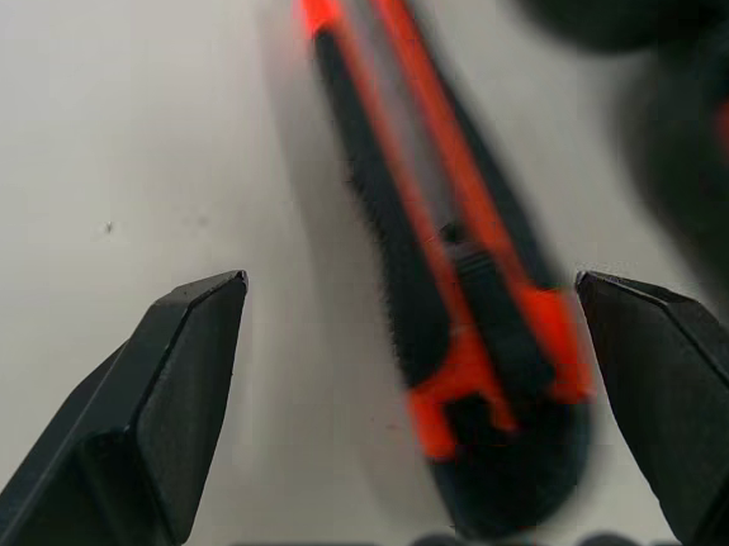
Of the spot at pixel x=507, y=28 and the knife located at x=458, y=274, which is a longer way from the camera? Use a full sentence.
In terms of distance to the camera, between the spot at pixel x=507, y=28 and the knife located at x=458, y=274 the larger belongs to the spot at pixel x=507, y=28.
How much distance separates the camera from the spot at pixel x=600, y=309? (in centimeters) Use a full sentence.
The camera depth at the spot at pixel x=600, y=309 is 9.6 centimetres.
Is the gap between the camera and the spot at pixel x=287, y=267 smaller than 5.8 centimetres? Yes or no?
No.
